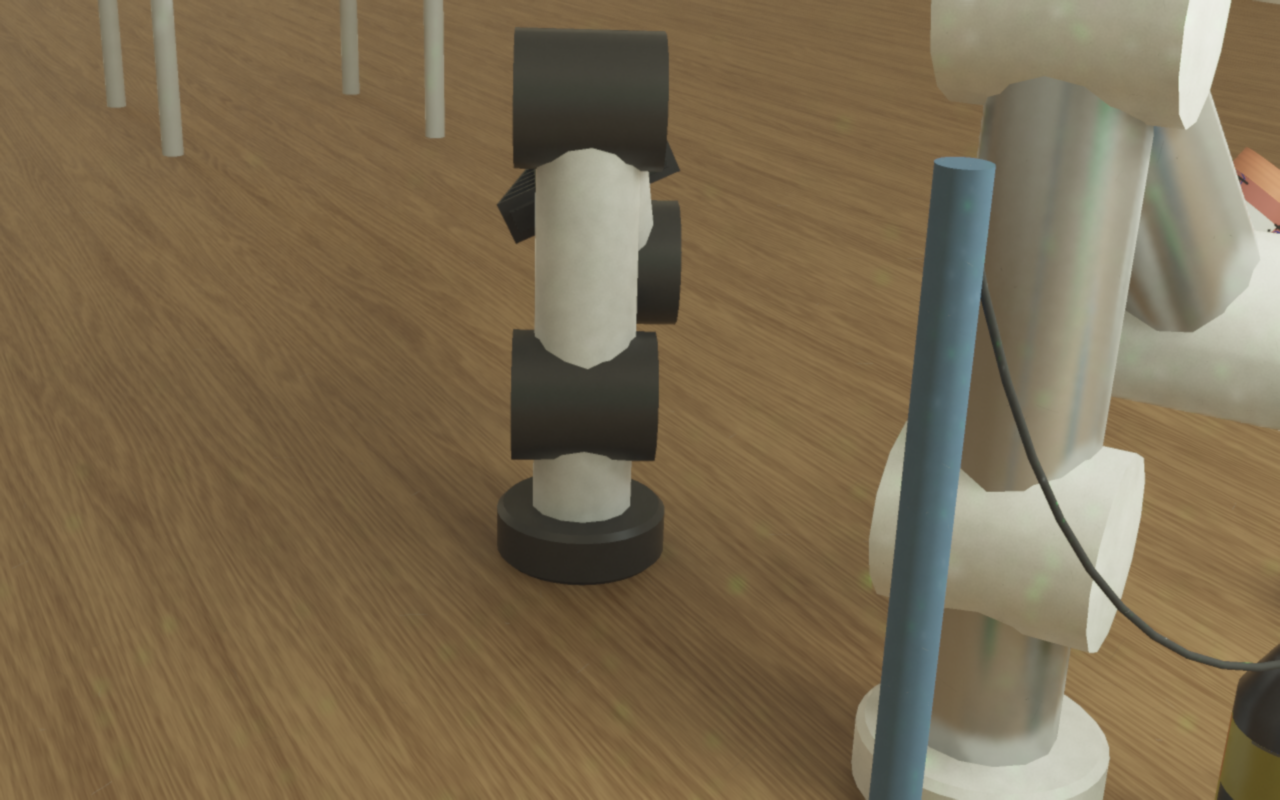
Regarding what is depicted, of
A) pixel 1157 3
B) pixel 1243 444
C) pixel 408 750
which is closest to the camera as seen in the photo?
pixel 1157 3

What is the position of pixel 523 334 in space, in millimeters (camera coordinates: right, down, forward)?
(-73, -41, 968)

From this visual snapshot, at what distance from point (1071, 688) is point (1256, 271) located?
27.2cm

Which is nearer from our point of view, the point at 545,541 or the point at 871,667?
the point at 871,667

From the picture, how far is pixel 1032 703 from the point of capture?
733 millimetres

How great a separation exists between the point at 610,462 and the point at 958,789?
0.332 metres

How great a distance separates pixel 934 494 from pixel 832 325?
1025 millimetres

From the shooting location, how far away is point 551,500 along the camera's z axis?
98.4cm

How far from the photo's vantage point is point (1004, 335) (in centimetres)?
67.8

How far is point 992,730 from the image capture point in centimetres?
73.6

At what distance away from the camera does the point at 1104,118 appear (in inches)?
25.28

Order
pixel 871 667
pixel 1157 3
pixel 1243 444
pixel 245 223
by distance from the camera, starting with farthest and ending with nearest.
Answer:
pixel 245 223 > pixel 1243 444 > pixel 871 667 > pixel 1157 3

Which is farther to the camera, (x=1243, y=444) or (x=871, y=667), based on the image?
(x=1243, y=444)

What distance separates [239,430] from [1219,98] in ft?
7.271

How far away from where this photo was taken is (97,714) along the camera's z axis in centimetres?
82.2

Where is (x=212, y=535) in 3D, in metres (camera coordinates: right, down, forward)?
(-0.284, 0.090, 1.025)

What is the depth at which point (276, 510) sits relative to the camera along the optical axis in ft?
3.492

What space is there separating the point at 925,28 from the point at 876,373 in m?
2.474

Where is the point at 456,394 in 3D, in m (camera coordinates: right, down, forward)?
(-0.153, -0.005, 1.285)

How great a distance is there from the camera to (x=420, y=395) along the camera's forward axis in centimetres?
128.0

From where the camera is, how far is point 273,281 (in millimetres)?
1567

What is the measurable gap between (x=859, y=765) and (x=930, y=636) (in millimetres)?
296
